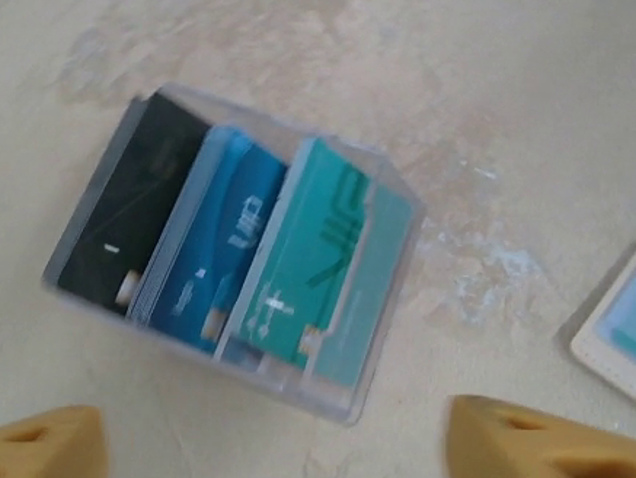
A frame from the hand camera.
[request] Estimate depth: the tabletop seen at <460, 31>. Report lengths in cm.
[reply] 30.4
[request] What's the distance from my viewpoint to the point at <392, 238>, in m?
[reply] 0.252
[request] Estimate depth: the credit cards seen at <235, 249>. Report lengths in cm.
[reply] 22.7
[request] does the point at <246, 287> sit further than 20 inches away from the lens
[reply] No
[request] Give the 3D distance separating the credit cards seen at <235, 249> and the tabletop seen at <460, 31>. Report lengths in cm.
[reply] 17.6
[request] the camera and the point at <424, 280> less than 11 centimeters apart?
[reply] No
